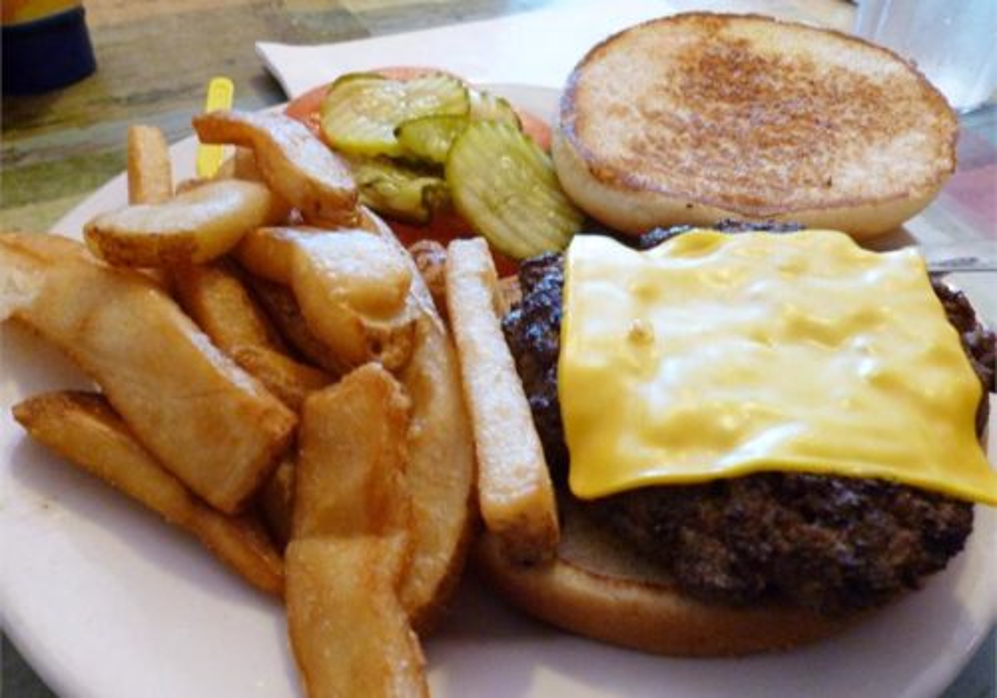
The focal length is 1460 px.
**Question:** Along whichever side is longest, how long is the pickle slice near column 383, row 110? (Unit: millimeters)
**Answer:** 44 millimetres

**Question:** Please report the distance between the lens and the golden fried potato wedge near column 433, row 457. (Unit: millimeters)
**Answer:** 314 millimetres

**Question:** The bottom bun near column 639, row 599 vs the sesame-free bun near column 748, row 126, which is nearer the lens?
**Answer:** The bottom bun

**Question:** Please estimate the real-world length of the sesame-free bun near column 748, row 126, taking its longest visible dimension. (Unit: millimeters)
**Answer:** 114 millimetres

